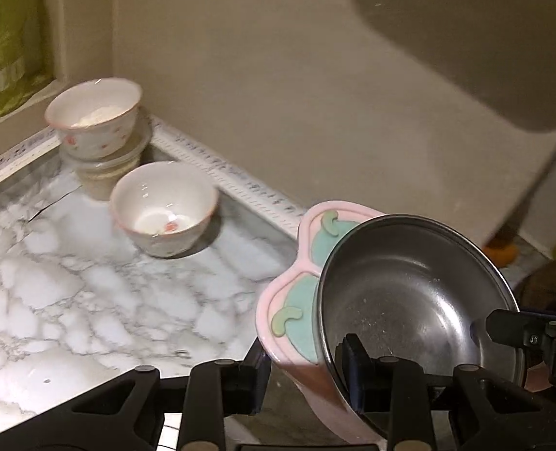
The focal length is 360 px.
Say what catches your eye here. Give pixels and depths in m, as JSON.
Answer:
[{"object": "white rose-print bowl", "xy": [163, 210], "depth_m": 0.407}, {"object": "marble counter", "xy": [44, 284], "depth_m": 0.320}, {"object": "steel bowl", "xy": [413, 308], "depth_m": 0.173}]

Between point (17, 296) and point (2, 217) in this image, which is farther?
point (2, 217)

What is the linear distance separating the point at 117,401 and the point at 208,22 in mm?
323

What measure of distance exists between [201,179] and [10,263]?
24.3 cm

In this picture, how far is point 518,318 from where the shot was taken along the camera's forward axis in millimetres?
144

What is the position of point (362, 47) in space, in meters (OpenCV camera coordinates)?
(0.057, -0.128, 0.233)

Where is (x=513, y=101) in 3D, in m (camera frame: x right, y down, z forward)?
(0.147, -0.083, 0.187)

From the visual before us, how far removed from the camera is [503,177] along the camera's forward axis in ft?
0.712

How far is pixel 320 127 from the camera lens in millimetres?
294

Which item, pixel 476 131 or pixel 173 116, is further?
pixel 173 116

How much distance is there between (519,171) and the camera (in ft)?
0.682

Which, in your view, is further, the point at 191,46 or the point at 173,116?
the point at 173,116

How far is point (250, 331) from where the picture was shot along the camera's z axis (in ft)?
1.091

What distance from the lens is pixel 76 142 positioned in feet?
1.070

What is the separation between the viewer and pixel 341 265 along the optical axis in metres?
0.158

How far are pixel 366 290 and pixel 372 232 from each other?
30 millimetres

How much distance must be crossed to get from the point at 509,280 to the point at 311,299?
0.438m

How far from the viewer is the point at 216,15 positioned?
11.36 inches
